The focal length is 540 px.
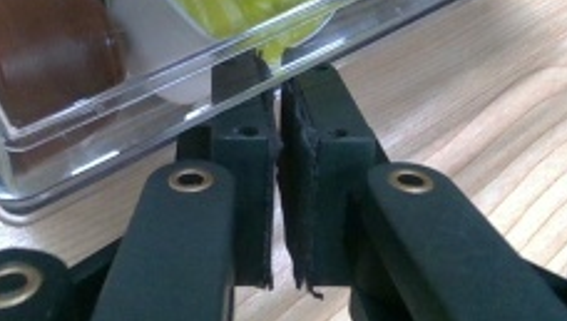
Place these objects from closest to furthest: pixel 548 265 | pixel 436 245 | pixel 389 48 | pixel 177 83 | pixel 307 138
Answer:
pixel 436 245
pixel 307 138
pixel 177 83
pixel 548 265
pixel 389 48

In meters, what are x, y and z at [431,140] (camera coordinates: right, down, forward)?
(0.060, -0.009, 0.228)

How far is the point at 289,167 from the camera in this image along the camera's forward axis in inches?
3.90

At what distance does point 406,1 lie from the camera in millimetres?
157

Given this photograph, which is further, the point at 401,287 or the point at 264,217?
the point at 264,217

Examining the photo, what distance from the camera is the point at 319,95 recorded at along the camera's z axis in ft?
0.33

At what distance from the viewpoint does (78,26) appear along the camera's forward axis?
0.11 m

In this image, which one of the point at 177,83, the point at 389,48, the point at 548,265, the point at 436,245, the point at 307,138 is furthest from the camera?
the point at 389,48

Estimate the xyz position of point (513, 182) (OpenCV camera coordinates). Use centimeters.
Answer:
(9.2, 0.8, 22.9)

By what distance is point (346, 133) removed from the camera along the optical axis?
8.7 cm

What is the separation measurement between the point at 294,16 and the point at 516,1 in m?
0.18

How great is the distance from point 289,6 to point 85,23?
57 millimetres

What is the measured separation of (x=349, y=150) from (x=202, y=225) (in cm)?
2.8

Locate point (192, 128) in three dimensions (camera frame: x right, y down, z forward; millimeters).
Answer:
(-16, -6, 95)

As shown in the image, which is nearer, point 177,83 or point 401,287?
point 401,287

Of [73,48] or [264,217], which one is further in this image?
[73,48]

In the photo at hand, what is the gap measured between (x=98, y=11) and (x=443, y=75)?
17.1 cm

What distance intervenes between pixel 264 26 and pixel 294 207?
5.0 cm

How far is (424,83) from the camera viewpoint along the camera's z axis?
0.24 meters

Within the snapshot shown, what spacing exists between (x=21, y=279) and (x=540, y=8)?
290 mm

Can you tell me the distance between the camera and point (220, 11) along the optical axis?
0.13 m

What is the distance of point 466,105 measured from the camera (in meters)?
0.24

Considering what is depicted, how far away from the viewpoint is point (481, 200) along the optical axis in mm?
221
